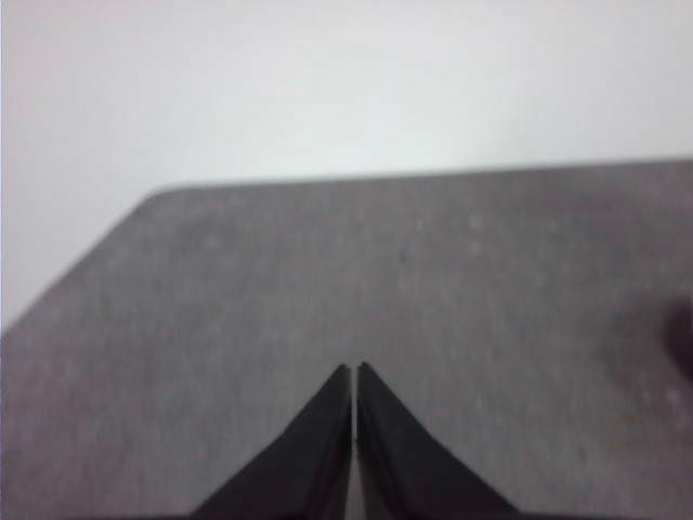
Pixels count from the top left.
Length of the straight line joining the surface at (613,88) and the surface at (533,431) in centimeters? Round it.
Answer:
56cm
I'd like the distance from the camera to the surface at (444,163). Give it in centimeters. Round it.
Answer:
70cm
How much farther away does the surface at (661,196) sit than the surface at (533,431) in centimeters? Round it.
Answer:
30cm
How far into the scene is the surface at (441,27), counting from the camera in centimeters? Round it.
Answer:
62cm
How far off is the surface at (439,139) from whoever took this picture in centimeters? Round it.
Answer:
69cm
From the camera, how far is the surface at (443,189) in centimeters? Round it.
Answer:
65cm
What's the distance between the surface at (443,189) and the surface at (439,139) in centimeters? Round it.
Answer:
8cm
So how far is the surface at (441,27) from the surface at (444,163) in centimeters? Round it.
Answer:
17cm
